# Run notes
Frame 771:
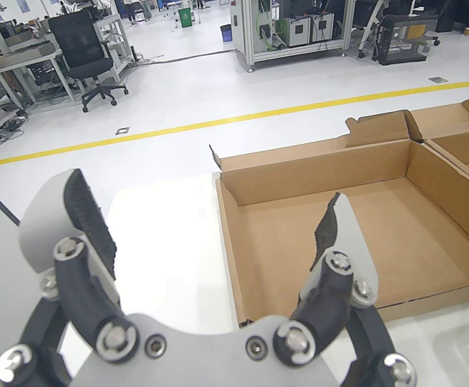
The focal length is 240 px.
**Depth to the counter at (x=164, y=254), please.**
The depth is 0.360 metres.

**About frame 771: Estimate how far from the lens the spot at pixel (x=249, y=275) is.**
0.283 metres.

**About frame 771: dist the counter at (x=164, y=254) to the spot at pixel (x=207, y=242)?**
0.070 metres

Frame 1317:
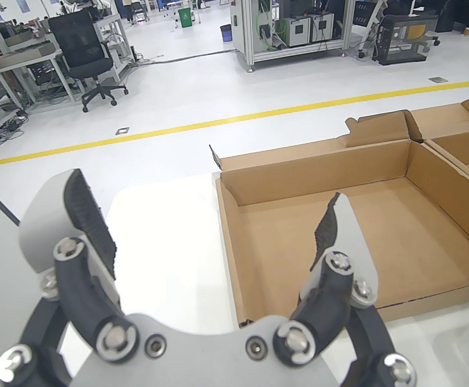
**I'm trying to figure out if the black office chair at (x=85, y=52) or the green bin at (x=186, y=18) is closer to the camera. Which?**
The nearer one is the black office chair.

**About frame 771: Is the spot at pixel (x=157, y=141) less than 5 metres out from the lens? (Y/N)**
Y

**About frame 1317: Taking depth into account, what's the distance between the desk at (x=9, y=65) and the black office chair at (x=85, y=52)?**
~1.146 metres

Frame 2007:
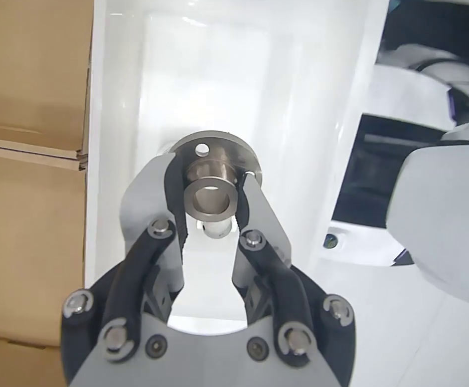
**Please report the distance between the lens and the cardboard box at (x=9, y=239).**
Estimated at 0.267 metres.

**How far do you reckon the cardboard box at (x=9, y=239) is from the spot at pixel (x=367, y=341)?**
~1.613 metres

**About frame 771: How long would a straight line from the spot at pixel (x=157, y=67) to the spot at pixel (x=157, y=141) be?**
Roughly 2.198 metres in a straight line.

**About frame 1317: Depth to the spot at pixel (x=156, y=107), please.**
Around 2.442 metres.

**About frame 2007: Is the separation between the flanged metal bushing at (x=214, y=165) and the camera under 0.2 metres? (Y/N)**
Y

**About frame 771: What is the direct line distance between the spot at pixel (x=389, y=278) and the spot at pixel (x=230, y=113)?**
Roughly 2.051 metres.

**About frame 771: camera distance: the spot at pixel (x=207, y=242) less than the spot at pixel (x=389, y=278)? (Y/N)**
N

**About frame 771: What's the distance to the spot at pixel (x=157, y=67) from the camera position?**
I'd say 3.484 metres.

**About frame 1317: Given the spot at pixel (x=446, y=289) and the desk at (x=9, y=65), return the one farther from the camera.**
The farther one is the desk at (x=9, y=65).

